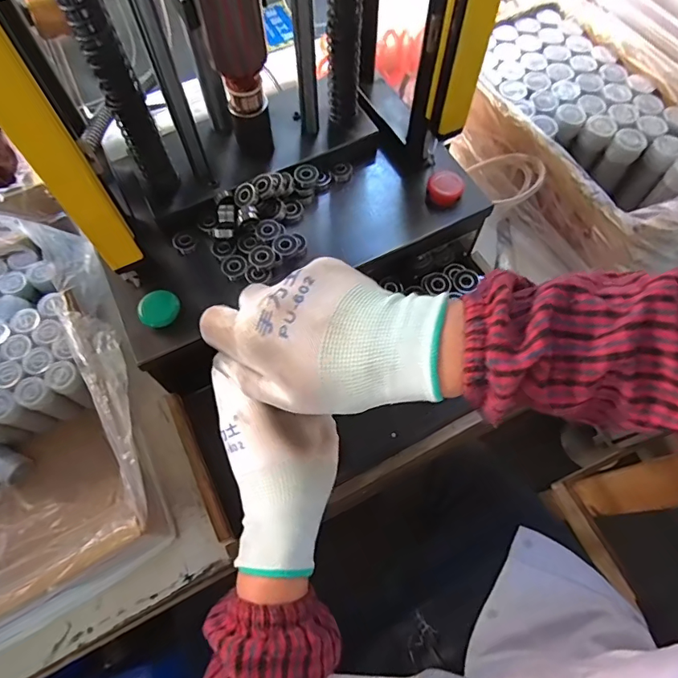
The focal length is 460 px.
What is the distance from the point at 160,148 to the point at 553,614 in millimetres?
589

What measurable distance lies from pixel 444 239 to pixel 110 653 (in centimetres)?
107.3

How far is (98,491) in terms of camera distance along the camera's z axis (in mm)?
475

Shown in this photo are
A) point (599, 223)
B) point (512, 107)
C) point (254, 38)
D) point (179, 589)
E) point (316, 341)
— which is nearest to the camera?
point (316, 341)

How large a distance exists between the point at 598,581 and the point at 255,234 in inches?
20.24

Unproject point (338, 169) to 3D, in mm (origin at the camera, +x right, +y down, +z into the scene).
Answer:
(-1, -187, 508)

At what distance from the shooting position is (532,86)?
589 mm

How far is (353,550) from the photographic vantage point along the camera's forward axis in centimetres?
56.1

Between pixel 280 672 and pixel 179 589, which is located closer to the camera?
pixel 280 672

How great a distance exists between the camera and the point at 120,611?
1.428 feet

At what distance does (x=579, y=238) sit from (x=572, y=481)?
68.6 cm

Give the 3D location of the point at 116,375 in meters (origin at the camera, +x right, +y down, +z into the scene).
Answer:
(-0.214, 0.035, 0.434)

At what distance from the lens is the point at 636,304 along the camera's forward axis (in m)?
0.24

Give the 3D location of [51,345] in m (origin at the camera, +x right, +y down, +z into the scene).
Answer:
(-0.290, 0.006, 0.453)

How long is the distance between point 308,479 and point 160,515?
7.72 inches

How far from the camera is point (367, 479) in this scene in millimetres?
449

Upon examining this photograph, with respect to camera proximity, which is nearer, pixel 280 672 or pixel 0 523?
pixel 280 672

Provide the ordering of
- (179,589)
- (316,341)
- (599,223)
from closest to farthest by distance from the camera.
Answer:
(316,341), (179,589), (599,223)

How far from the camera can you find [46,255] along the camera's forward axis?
48.4 cm

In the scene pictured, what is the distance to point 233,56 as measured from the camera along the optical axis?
0.38 metres

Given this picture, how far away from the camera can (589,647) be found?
42.0 centimetres

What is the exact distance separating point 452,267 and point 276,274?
22.9 cm

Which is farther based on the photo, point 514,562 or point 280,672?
point 514,562
